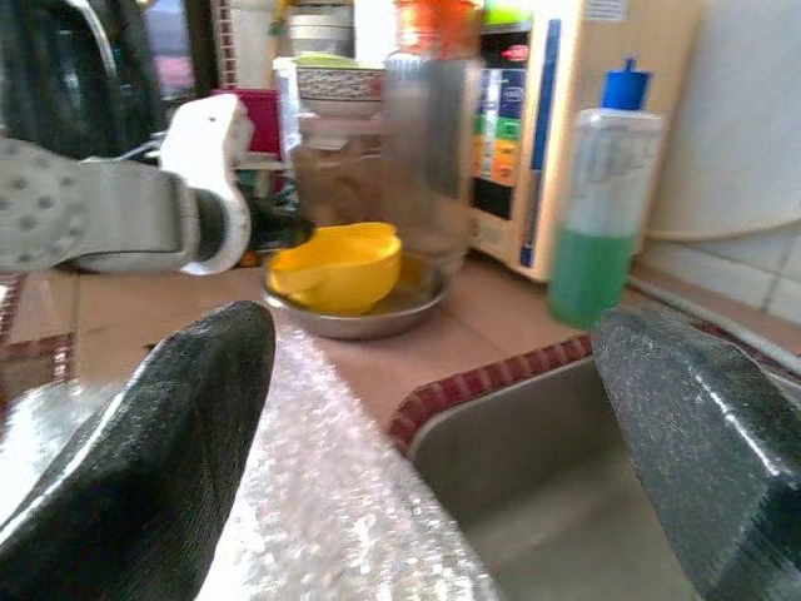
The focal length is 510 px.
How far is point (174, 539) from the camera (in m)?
0.060
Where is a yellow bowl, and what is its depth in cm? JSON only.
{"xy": [346, 268], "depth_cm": 39.1}
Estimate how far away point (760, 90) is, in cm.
43.7
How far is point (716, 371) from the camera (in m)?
0.069
